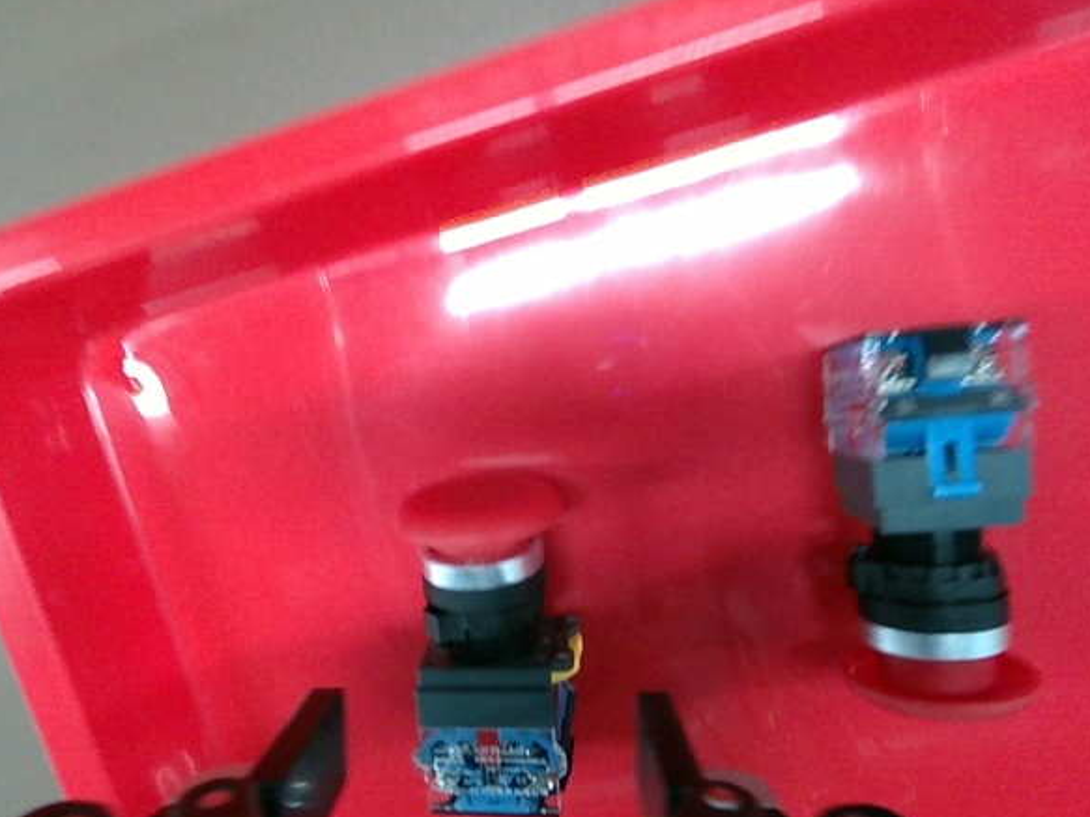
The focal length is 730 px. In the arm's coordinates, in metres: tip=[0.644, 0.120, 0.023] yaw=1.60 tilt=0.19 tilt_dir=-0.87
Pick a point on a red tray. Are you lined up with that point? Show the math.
Red tray: pixel (576, 258)
Where the gripper would land: (489, 722)
Offset right in the image: about 0.018 m
Offset up in the image: about 0.104 m
Image right, in the arm's axes = (cos(yaw), sin(yaw)) = (cos(1.60), sin(1.60)) = (-0.029, 1.000)
Image up, in the arm's axes = (-sin(yaw), cos(yaw)) = (-1.000, -0.029)
Move = offset right * image right + offset up * image up = 0.018 * (-0.029, 1.000) + 0.104 * (-1.000, -0.029) = (-0.105, 0.015) m
New position = tip + move = (0.644, 0.120) + (-0.105, 0.015) = (0.539, 0.135) m
Distance to move = sqrt((-0.105)^2 + 0.015^2) = 0.106 m
Lined up (within 0.02 m)? 0.106 >= 0.02, so no
